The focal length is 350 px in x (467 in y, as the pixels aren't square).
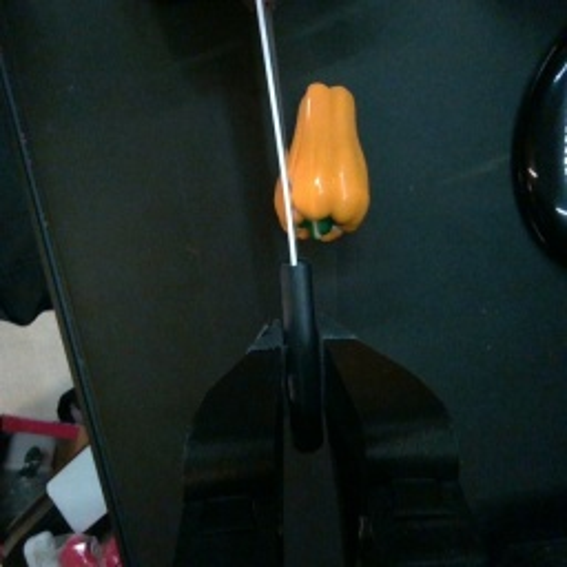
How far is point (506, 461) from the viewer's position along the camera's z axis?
8.54 inches

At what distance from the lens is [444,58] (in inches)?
7.87

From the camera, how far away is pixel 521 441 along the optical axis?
0.214 metres

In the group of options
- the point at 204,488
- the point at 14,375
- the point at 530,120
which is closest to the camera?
the point at 204,488

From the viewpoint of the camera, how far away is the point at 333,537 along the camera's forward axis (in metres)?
0.247

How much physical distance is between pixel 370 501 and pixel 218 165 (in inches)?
7.72

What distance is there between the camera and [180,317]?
0.826ft

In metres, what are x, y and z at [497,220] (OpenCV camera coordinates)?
(0.126, -0.028, 0.203)

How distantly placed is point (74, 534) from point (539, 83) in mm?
603

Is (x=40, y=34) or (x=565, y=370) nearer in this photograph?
(x=565, y=370)

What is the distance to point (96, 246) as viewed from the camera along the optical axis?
0.850ft

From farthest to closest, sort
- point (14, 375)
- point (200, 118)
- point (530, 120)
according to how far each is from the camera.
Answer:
point (14, 375), point (200, 118), point (530, 120)

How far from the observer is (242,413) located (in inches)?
3.12

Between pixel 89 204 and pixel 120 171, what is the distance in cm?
3.2

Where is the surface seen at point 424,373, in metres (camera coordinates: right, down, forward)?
(0.090, 0.042, 0.221)

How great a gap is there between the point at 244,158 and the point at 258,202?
23mm

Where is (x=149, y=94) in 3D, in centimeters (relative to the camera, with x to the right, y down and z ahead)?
(-9.2, -9.8, 23.8)

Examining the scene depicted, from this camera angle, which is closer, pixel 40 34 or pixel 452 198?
pixel 452 198

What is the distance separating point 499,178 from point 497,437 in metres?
0.120

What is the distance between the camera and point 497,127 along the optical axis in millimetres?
198

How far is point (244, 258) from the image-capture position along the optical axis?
23.7 centimetres

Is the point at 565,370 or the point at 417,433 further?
the point at 565,370

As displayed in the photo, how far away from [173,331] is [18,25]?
0.202 meters
